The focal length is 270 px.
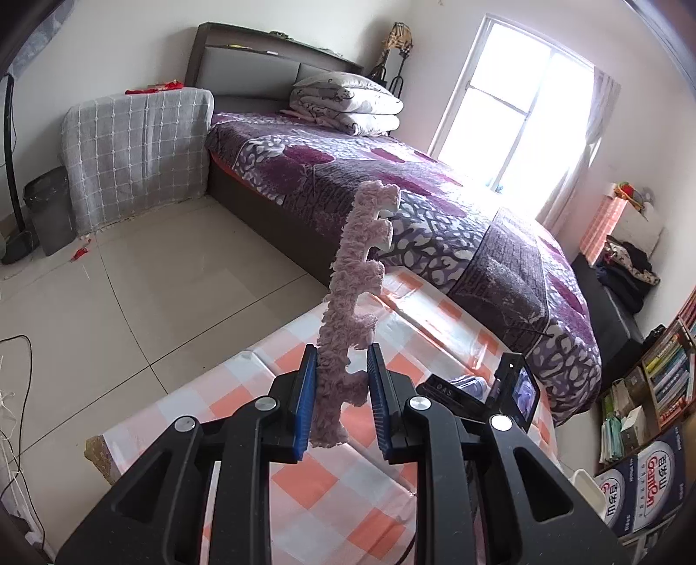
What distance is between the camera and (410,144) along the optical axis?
2418mm

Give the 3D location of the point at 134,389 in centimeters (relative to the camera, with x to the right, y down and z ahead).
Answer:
(-48.4, 23.6, 45.1)

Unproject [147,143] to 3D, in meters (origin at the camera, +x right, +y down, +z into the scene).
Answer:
(-0.762, -0.563, 0.721)

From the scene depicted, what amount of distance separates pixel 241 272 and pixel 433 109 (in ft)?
8.050

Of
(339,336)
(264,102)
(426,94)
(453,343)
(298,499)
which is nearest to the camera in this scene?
(339,336)

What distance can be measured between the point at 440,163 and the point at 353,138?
72.1 cm

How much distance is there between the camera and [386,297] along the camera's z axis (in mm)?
516

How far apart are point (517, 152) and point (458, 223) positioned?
2051 millimetres

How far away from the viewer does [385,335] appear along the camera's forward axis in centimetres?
44.7

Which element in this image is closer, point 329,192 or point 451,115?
point 329,192

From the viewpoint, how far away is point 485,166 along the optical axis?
2.168m

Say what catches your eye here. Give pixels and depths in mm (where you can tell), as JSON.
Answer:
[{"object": "bright window", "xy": [513, 108]}, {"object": "checked tablecloth", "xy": [304, 478], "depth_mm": 249}, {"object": "purple patterned cover", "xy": [391, 183]}, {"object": "dark bin", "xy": [47, 204]}]

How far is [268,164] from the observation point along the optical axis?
817mm

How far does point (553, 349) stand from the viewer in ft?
1.648

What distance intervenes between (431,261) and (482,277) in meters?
0.134

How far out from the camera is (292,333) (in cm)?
39.9

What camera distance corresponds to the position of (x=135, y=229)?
0.818m

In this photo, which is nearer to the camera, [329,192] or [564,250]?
[329,192]
